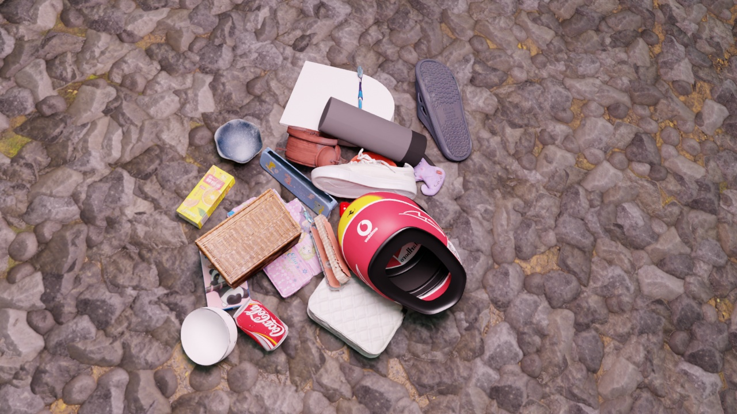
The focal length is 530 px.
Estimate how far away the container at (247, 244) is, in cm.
108.7
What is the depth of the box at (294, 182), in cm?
120.8
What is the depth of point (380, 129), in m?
1.17
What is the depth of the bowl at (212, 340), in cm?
106.0
